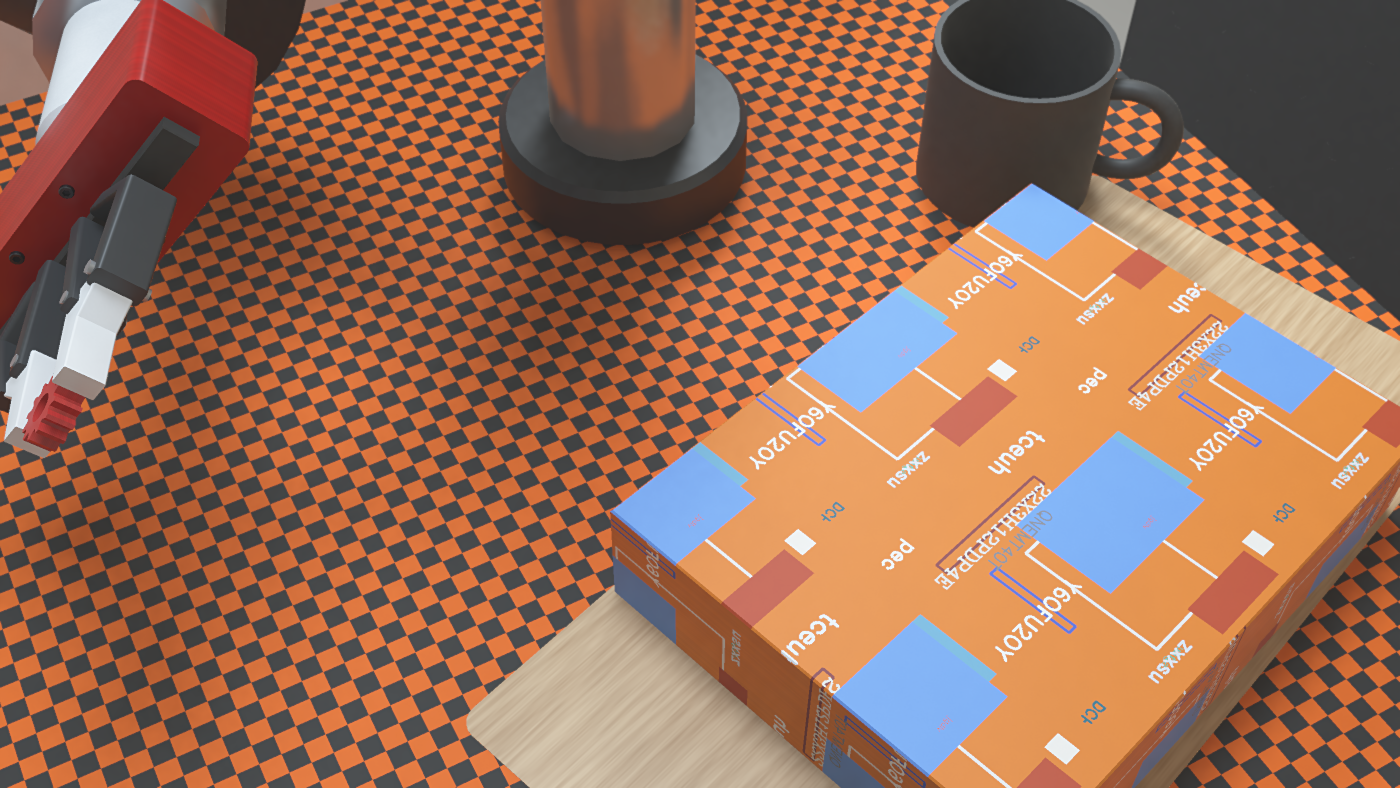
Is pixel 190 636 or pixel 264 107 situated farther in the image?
pixel 264 107

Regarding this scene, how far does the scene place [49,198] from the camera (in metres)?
0.550

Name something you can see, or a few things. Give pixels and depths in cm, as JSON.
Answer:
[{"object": "mug", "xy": [1026, 135], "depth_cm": 76.4}]

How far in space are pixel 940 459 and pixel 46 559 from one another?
1.198ft

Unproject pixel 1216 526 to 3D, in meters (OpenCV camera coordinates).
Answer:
(0.195, 0.050, 0.629)

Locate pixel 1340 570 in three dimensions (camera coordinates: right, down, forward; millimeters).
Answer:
(262, 72, 684)

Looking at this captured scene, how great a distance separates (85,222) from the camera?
1.798ft

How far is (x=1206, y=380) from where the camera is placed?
676 mm

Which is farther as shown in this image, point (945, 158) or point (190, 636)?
point (945, 158)

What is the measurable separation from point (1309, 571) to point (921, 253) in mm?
248

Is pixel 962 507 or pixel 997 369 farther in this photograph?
pixel 997 369

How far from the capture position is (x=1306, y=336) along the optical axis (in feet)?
2.521

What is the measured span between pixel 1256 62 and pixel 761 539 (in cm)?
75.3

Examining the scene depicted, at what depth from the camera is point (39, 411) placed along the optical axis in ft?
1.669

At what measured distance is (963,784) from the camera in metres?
0.559

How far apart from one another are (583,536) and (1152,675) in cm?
23.6

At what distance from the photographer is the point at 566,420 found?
0.733 meters

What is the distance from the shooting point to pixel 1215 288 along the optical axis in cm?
78.8
